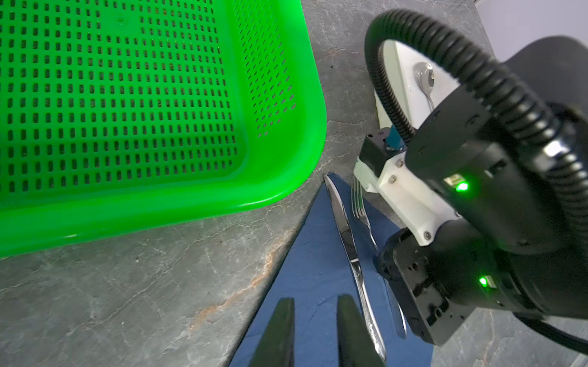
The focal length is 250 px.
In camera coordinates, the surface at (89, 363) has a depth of 18 cm.
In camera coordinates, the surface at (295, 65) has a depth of 18 cm.
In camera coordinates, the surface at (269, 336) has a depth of 8 cm.
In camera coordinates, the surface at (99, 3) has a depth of 23 cm.
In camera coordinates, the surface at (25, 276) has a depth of 18 cm.
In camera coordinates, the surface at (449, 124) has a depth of 10 cm.
